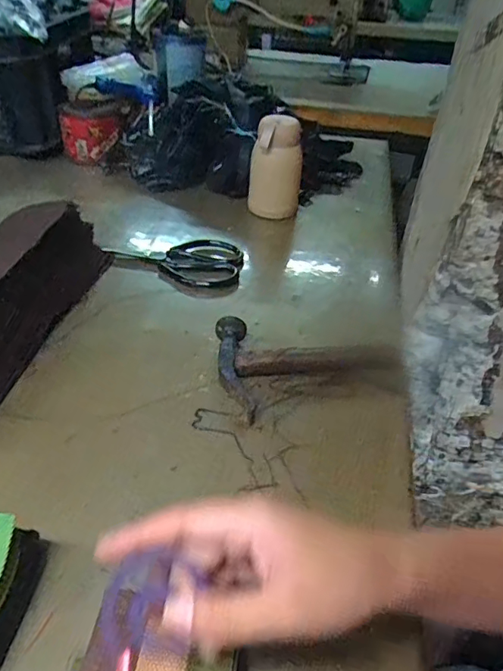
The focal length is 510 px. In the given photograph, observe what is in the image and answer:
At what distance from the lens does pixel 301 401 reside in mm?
490

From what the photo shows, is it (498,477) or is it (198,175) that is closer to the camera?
(498,477)

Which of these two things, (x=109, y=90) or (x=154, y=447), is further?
(x=109, y=90)

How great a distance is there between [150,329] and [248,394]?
150 mm

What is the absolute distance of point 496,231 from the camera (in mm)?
393

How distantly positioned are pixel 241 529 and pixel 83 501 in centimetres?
19.4

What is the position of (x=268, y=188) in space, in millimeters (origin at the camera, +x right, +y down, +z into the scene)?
(25, -219, 757)

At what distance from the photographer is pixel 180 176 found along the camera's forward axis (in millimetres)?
848

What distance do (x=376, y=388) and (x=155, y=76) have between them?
85.4 centimetres

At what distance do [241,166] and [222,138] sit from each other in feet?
0.174

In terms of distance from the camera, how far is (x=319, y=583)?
24.3 centimetres

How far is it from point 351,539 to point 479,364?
0.908 feet

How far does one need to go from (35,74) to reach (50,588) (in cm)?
80.8

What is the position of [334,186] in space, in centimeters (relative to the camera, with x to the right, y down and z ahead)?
(14.9, -26.7, 91.3)

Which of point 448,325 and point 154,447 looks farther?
point 448,325

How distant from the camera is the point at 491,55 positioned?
0.395 meters

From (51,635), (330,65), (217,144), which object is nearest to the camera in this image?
(51,635)

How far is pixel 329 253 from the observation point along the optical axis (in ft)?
2.614

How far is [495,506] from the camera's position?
1.934 ft

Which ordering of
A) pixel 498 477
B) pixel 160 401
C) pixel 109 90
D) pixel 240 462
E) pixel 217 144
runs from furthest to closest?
pixel 109 90
pixel 217 144
pixel 498 477
pixel 160 401
pixel 240 462

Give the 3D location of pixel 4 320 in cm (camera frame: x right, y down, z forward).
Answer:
(-23.6, -1.4, 48.8)

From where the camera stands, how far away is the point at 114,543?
25.1cm

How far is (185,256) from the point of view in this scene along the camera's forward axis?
669 mm
